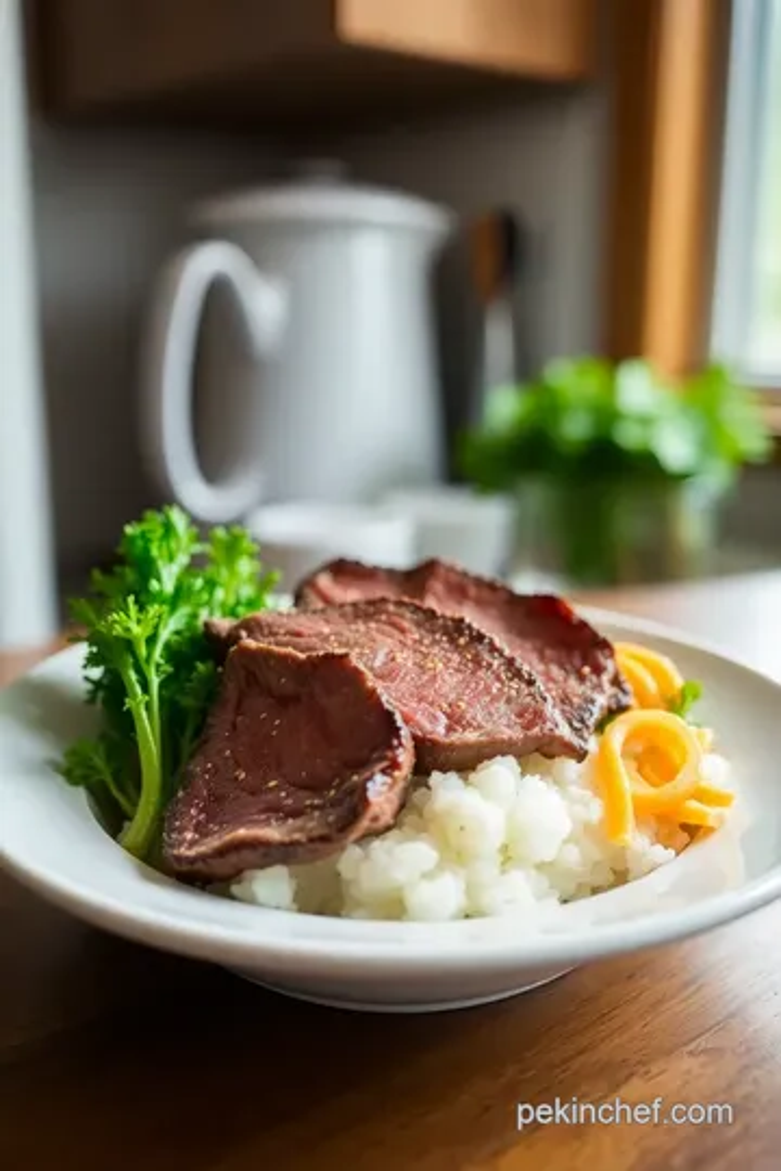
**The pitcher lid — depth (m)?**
1.05 m

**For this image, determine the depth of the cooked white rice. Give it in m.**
0.52 m

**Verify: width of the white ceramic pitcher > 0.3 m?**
no

